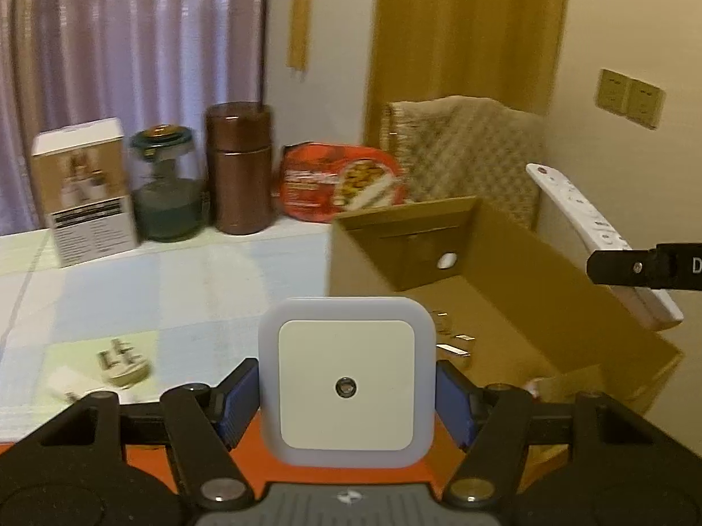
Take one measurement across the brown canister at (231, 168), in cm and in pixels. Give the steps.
Real size ≈ 10.4 cm
Endpoints: (206, 169), (272, 167)
Size in the image = √((272 - 206)² + (169 - 167)²) = 66 px
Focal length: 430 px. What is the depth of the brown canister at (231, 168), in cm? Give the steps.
Depth = focal length × real size / size in the image = 430 × 10.4 / 66 = 67.8 cm
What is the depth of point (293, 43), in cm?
102.0
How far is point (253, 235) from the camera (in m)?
0.68
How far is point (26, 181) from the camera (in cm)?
121.5
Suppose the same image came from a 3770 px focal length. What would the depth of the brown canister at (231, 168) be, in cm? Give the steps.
Depth = focal length × real size / size in the image = 3770 × 10.4 / 66 = 594.1 cm
